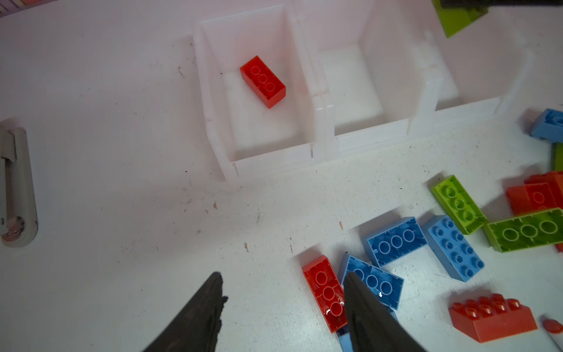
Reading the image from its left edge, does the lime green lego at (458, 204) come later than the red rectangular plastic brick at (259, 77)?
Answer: yes
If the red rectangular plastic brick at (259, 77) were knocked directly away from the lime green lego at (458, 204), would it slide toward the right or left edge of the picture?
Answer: left
